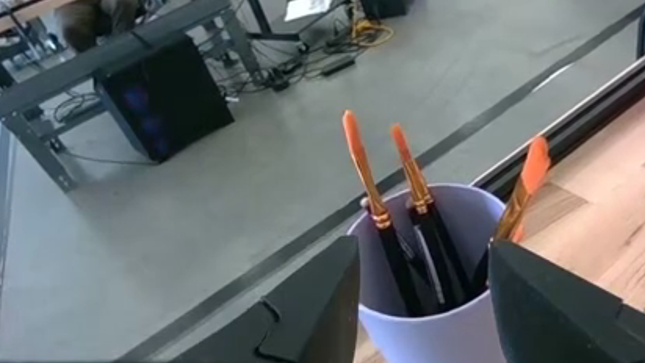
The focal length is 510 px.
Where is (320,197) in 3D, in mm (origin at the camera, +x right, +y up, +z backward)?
(-3, -60, -1921)

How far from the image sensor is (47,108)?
2.876 m

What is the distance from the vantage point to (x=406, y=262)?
0.775 ft

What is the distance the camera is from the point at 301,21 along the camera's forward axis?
10.363ft

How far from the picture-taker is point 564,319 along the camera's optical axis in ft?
0.225

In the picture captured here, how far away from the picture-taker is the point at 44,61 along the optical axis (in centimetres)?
281.7

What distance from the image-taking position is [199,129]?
2.604 m

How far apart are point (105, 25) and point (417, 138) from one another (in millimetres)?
1933

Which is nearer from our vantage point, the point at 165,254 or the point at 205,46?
the point at 165,254

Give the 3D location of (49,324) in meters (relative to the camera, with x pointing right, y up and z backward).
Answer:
(-0.954, -0.503, -1.902)

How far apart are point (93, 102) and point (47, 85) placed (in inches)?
12.11

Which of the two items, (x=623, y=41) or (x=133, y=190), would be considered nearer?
(x=623, y=41)

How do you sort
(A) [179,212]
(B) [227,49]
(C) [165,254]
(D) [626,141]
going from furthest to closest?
(B) [227,49] → (A) [179,212] → (C) [165,254] → (D) [626,141]

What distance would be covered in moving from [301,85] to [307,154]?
0.677 m

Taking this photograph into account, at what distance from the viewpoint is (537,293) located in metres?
0.077

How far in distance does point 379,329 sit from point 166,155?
251.4 cm

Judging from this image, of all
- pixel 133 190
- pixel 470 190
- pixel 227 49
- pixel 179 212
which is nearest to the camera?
pixel 470 190

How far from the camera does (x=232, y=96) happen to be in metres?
2.868

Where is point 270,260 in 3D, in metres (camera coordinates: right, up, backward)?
(-0.171, -0.266, -1.752)

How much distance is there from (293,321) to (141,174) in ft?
8.654

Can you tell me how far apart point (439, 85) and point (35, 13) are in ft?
5.897

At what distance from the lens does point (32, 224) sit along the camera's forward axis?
2.556 meters

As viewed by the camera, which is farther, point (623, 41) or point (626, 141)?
point (623, 41)
